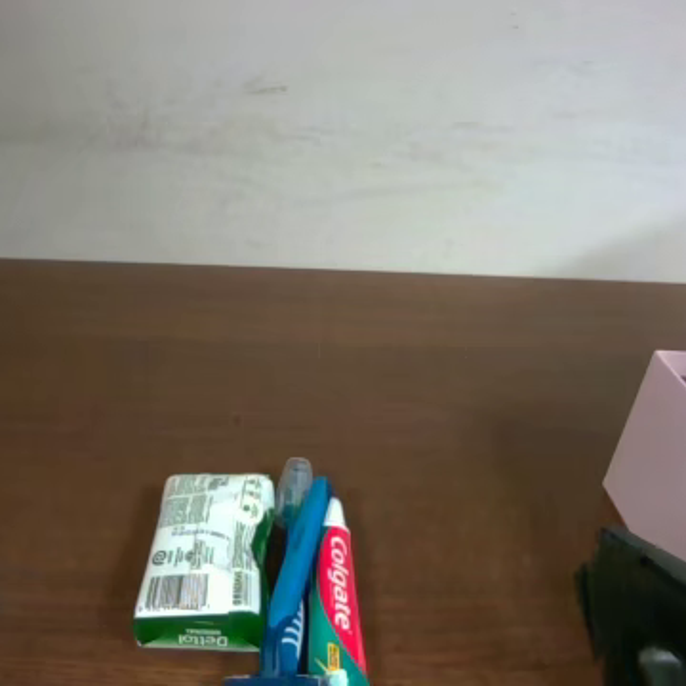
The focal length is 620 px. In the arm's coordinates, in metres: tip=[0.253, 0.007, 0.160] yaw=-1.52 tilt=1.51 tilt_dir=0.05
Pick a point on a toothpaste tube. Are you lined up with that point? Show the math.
Toothpaste tube: at (334, 637)
Where the gripper would land if lowered vertically: below the image
Error right in the image ≈ 0.022 m
Error up in the image ≈ 0.093 m
Image right, in the arm's axes = (cos(yaw), sin(yaw)) = (cos(-1.52), sin(-1.52)) = (0.051, -0.999)
Image up, in the arm's axes = (-sin(yaw), cos(yaw)) = (0.999, 0.051)
Move = error right × image right + error up × image up = 0.022 × (0.051, -0.999) + 0.093 × (0.999, 0.051) = (0.094, -0.017) m
Goal = tip + move = (0.253, 0.007) + (0.094, -0.017) = (0.347, -0.010) m
Length of the move = √(0.094² + (-0.017)²) = 0.096 m
Lined up (within 0.02 m)? 0.096 ≥ 0.02, so no
